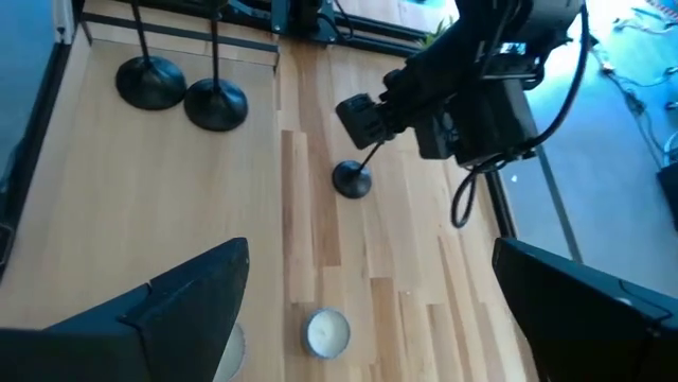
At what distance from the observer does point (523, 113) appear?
0.299 meters

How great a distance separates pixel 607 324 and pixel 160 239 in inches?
13.28

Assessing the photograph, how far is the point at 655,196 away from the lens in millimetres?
2370

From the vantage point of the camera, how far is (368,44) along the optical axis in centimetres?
71.8

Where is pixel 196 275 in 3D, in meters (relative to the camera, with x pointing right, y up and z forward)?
(-0.034, -0.019, 0.077)

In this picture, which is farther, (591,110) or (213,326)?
(591,110)

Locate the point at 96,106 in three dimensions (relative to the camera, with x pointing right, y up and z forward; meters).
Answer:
(-0.254, 0.086, 0.346)

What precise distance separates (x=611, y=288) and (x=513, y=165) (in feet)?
7.127

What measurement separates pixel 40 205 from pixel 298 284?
34.0 cm

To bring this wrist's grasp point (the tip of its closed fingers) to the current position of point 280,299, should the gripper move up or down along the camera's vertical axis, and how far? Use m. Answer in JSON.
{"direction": "down", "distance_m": 0.087}

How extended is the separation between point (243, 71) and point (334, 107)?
0.796ft

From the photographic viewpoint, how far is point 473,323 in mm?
555

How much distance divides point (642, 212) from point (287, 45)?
2.659 m

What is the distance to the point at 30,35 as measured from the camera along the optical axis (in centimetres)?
51.4

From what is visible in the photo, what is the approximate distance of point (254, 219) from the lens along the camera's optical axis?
354 millimetres

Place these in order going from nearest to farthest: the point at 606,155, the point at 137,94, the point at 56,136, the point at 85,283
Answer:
the point at 85,283 < the point at 137,94 < the point at 56,136 < the point at 606,155

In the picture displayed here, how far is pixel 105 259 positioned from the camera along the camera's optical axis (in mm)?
296

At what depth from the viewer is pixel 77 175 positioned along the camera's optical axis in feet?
1.033

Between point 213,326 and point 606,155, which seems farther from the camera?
point 606,155

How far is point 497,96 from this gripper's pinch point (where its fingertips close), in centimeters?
24.7

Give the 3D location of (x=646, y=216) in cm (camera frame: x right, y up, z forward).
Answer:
(200.5, -17.4, 225.2)

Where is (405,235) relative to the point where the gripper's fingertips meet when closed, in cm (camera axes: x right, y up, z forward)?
(9.0, -5.6, 47.0)

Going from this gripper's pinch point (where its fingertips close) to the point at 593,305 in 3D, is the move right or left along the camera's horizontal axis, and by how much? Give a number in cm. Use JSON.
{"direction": "right", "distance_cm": 4.0}

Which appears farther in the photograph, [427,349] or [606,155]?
[606,155]

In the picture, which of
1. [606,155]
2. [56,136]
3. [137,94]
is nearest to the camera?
[137,94]

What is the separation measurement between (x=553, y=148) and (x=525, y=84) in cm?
224.4

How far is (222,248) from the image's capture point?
0.309ft
